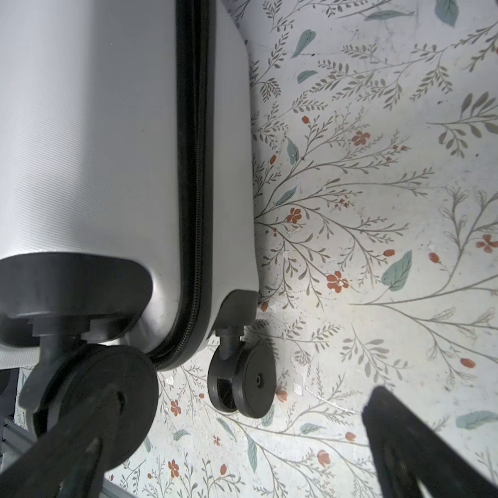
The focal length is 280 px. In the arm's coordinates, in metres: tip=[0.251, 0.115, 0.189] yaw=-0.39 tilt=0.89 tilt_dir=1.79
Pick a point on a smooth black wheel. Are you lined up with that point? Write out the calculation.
Smooth black wheel: at (254, 376)
Going straight down, the gripper lands at: (360, 346)
Gap right in the picture ≈ -0.080 m
Gap up in the picture ≈ -0.023 m
Picture right, in the arm's axes = (cos(yaw), sin(yaw)) = (cos(-0.39), sin(-0.39)) = (0.925, -0.380)
Picture up, in the arm's axes = (-sin(yaw), cos(yaw)) = (0.380, 0.925)
Move = gap right × picture right + gap up × picture up = -0.080 × (0.925, -0.380) + (-0.023) × (0.380, 0.925) = (-0.083, 0.009) m
New position = tip + move = (0.251, 0.115) + (-0.083, 0.009) = (0.168, 0.124) m
Distance to move = √((-0.083)² + 0.009²) = 0.083 m
Lined up (within 0.02 m)? 0.083 ≥ 0.02, so no
